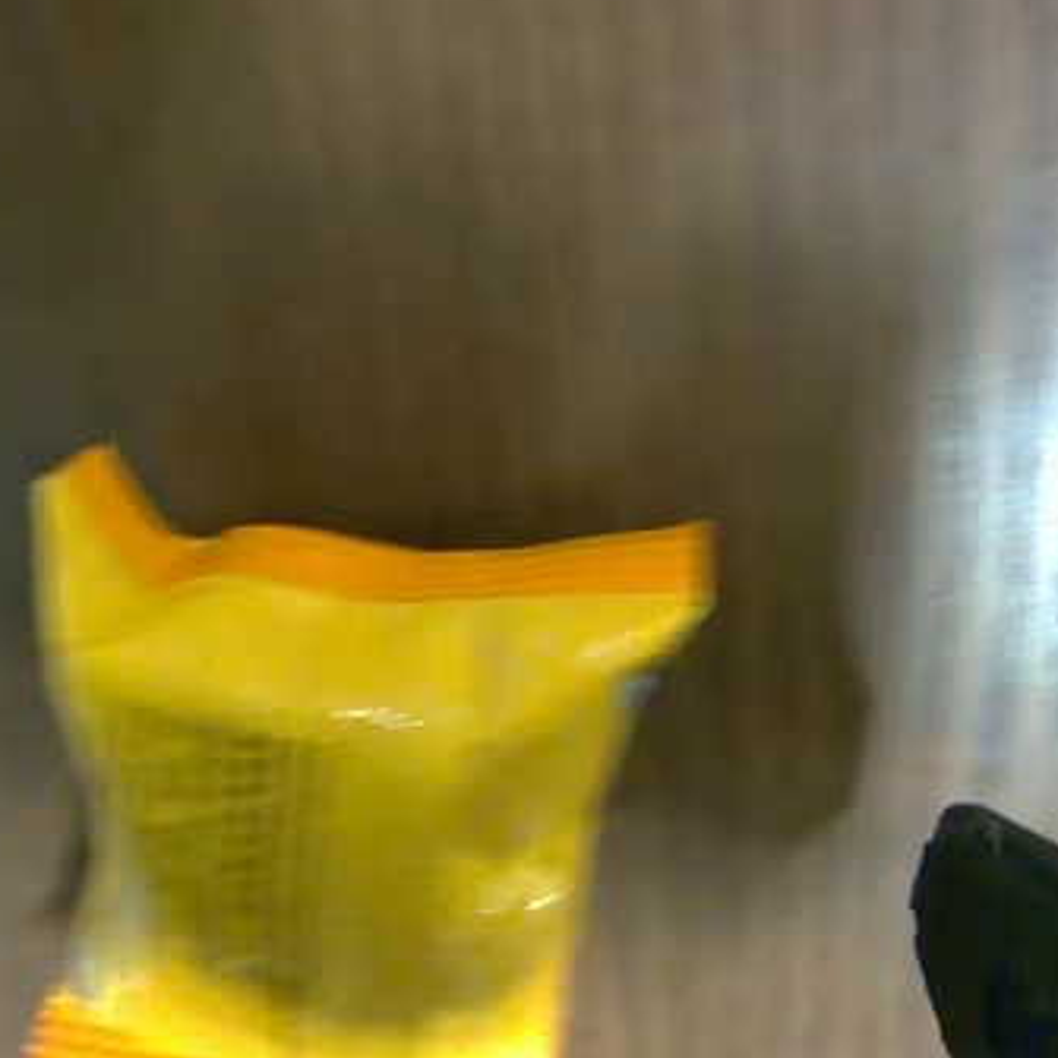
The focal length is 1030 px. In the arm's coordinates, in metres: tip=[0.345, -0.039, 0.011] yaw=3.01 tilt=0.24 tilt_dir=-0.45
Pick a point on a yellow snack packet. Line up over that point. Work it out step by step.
Yellow snack packet: pixel (342, 696)
Spot straight below the gripper: (411, 889)
Gap right in the image ≈ -0.006 m
Gap up in the image ≈ 0.020 m
Image right, in the arm's axes = (cos(yaw), sin(yaw)) = (cos(3.01), sin(3.01)) = (-0.991, 0.131)
Image up, in the arm's axes = (-sin(yaw), cos(yaw)) = (-0.131, -0.991)
Move = gap right × image right + gap up × image up = -0.006 × (-0.991, 0.131) + 0.020 × (-0.131, -0.991) = (0.003, -0.021) m
Goal = tip + move = (0.345, -0.039) + (0.003, -0.021) = (0.348, -0.060) m
Length of the move = √(0.003² + (-0.021)²) = 0.021 m
Lined up before moving (within 0.02 m)? 0.021 ≥ 0.02, so no
